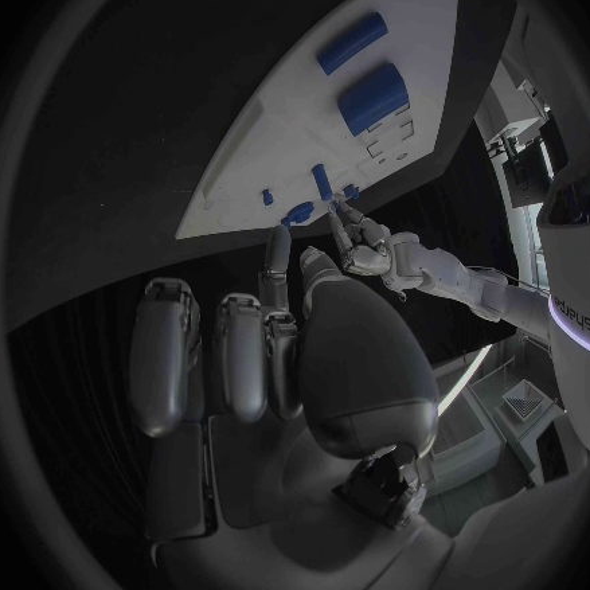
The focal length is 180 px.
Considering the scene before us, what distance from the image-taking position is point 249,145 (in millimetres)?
129

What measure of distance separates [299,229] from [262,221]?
8.63 inches

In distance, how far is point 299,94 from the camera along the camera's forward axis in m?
0.109

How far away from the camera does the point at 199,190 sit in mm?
170

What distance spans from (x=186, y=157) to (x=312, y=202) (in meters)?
0.268

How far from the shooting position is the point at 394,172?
363 millimetres

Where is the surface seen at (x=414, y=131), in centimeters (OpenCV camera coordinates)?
(18.2, -20.0, 19.5)

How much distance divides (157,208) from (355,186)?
0.351 meters

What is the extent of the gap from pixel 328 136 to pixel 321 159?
0.080ft

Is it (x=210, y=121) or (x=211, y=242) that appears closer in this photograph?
(x=210, y=121)

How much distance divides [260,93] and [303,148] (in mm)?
73

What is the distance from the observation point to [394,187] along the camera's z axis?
0.492 metres

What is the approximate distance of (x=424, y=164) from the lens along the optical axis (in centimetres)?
36.3

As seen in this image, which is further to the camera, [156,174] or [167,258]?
[167,258]

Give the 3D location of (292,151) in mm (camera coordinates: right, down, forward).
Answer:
(-3, -116, 161)

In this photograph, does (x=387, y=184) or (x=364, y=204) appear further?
(x=364, y=204)

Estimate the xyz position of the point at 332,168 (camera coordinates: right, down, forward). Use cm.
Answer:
(5.1, -13.9, 22.3)

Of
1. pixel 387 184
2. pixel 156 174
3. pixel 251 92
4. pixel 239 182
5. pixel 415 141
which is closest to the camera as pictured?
pixel 251 92

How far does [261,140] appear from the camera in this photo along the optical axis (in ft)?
0.424

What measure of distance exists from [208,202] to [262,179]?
73 mm

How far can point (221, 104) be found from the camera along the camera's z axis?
0.099 meters

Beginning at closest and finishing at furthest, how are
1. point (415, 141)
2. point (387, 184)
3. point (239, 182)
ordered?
point (239, 182) → point (415, 141) → point (387, 184)

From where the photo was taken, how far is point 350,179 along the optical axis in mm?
304
